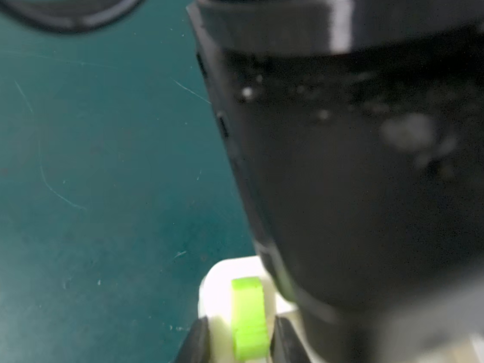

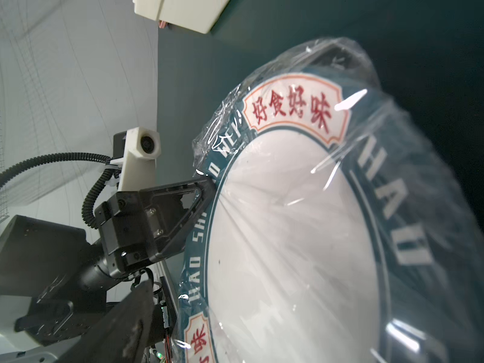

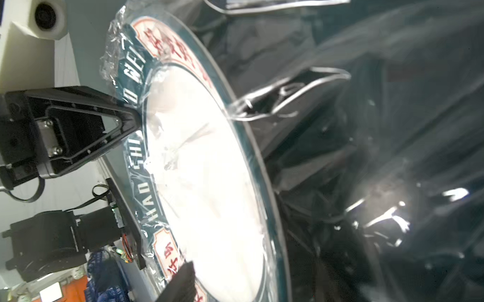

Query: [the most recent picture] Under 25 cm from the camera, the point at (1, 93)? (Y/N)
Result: Y
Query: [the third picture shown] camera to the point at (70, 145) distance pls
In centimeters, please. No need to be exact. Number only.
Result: 19
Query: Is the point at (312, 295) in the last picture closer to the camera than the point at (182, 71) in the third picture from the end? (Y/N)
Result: Y
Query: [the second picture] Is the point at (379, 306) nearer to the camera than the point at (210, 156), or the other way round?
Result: point at (379, 306)
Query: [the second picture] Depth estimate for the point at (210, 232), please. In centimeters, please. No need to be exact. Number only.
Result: 17
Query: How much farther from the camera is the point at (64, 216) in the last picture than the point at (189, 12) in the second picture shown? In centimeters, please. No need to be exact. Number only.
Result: 19
